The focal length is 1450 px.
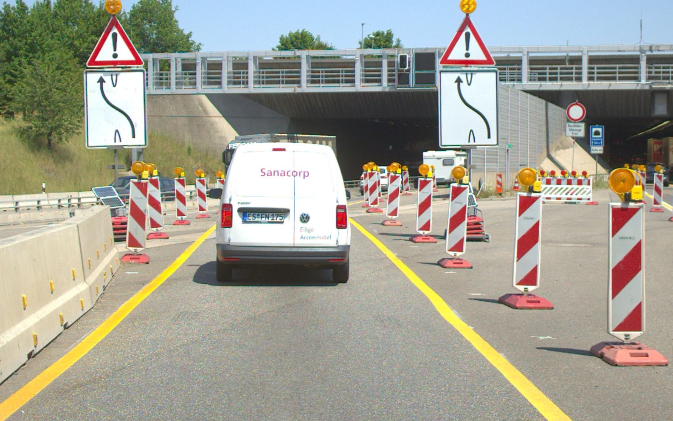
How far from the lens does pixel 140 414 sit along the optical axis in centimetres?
911

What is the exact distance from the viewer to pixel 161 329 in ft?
45.1

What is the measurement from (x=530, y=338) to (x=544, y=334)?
1.47 ft

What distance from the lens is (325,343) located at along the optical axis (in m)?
12.9

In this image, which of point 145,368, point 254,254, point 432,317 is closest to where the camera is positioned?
point 145,368

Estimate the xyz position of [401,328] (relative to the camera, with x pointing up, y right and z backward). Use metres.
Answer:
(-1.14, 0.64, -14.23)

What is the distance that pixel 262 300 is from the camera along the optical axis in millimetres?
16742

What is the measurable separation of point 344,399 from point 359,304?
21.7 ft

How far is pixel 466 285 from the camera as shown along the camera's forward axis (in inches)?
758

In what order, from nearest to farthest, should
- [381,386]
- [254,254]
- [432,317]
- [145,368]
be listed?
[381,386] → [145,368] → [432,317] → [254,254]

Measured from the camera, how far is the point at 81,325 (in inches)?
540

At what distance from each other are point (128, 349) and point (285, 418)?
3.50 meters

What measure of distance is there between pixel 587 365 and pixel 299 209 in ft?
22.3

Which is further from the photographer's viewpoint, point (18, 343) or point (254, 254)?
point (254, 254)

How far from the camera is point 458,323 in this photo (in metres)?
14.5

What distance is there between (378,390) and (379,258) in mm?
13760

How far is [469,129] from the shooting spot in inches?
1180

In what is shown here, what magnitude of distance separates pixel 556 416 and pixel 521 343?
3.92 meters

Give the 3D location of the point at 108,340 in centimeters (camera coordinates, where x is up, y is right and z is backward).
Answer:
(-114, -203, -1291)

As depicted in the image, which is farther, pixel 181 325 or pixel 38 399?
pixel 181 325

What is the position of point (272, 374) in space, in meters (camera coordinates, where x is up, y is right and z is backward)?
(-1.21, -0.47, -10.78)

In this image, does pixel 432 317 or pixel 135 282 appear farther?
pixel 135 282

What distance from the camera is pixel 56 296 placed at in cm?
1275
